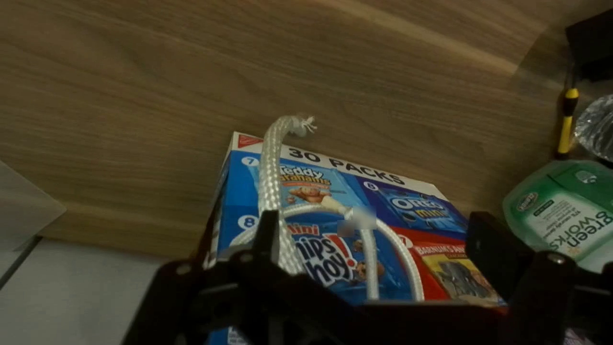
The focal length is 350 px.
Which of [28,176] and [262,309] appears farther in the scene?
[28,176]

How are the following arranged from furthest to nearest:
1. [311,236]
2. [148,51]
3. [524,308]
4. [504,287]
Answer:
[148,51] > [311,236] > [504,287] > [524,308]

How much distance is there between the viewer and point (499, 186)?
419 millimetres

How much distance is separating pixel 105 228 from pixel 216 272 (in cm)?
34.3

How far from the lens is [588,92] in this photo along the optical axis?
36.6 centimetres

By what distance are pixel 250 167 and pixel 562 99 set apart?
333 mm

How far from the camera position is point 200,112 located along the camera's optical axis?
337 mm

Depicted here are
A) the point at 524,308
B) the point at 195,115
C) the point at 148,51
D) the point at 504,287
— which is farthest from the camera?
the point at 195,115

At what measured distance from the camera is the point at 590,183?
35.6cm

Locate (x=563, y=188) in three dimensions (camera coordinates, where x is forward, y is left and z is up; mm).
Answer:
(368, -268, -14)

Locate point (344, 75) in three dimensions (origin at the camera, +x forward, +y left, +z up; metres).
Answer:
(0.334, -0.034, 0.094)

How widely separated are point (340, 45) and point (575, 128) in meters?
0.28

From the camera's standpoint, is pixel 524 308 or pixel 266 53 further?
pixel 266 53

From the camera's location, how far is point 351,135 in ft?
1.20

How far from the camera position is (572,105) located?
1.191 feet

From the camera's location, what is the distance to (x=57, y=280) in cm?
36.6

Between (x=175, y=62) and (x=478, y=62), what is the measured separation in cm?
28.4

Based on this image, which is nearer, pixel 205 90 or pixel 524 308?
pixel 524 308

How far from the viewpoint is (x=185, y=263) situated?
0.11 meters

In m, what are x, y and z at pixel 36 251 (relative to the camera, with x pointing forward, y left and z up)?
(0.384, 0.296, -0.084)

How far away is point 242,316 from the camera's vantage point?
0.12 m

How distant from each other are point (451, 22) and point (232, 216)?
261mm

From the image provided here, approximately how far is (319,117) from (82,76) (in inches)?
8.47
